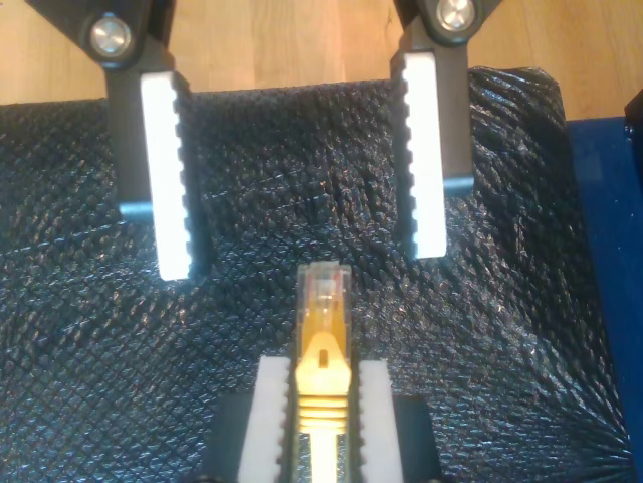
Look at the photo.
Input: How far from the spot at pixel [538, 275] is the spot at pixel [254, 359] in centimetres? Reply in plain English.
Output: I'd say 22.0 cm.
Input: Measure the straight-line distance from the spot at pixel [257, 358] to the spot at pixel [69, 118]. (in centimetres) Reply in plain English.
Output: Around 23.2 cm, point to point.
Input: Tell me the distance between the camera and the spot at pixel [254, 359]. (in centimetres) Reply in plain English.
Output: 43.9 cm from the camera.
Input: Depth reading at the spot at pixel [508, 444] in centimetres? Reply in plain English.
Output: I'd estimate 43.5 cm.
Input: Let me know the depth of the spot at pixel [538, 275]. (in centimetres) Reply in plain English.
Output: I'd estimate 46.3 cm.
Input: How far off is the spot at pixel [257, 358] from whoever took this picture in centimetres? Reply in plain English.
Output: Roughly 43.9 cm from the viewpoint.
Input: Depth estimate for the spot at pixel [471, 312], please. (in centimetres) Reply in plain English.
Output: That's 45.4 cm.
Input: At what distance from the camera does the spot at pixel [69, 118] appear in centimetres? Reply in plain English.
Output: That's 47.0 cm.
